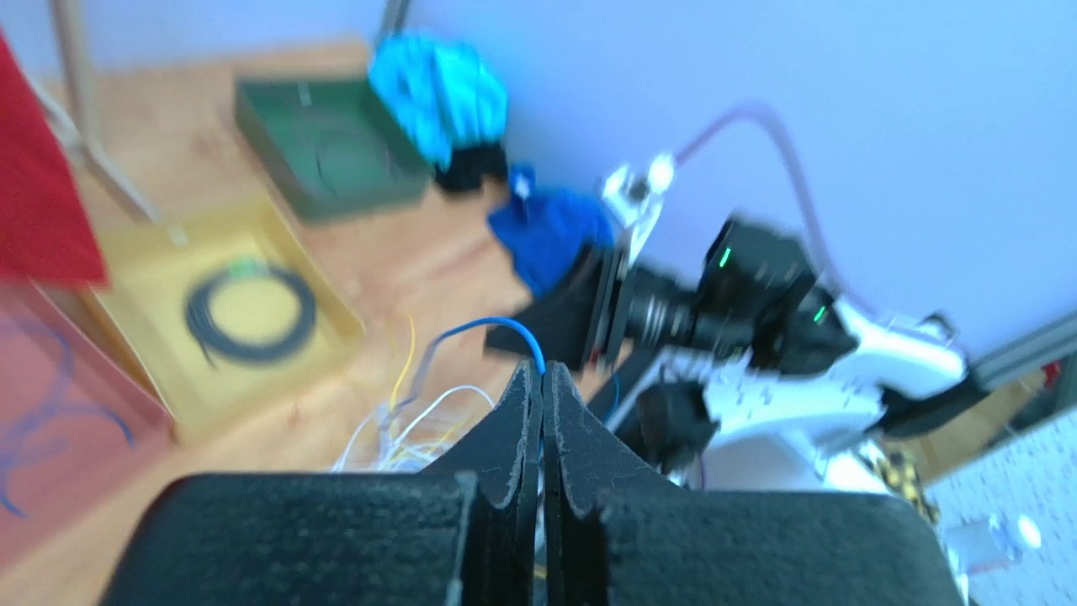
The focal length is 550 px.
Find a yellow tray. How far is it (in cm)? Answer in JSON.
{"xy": [162, 255], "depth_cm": 54.4}
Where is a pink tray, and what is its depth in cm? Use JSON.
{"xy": [84, 423], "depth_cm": 44.9}
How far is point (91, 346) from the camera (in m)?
0.433
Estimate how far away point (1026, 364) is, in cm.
62.4
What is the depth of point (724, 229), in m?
0.385
